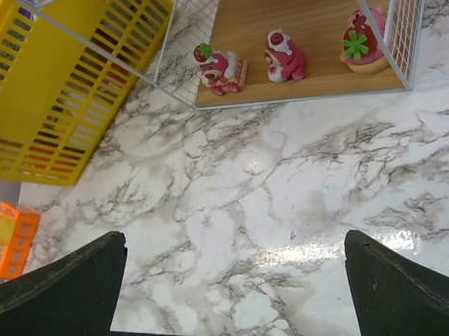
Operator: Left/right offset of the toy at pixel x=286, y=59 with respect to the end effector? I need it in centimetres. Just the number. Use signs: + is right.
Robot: 5.0
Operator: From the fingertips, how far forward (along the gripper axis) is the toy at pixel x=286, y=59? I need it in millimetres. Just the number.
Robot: 296
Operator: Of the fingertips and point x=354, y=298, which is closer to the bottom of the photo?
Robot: point x=354, y=298
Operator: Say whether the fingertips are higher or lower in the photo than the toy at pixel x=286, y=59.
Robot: lower
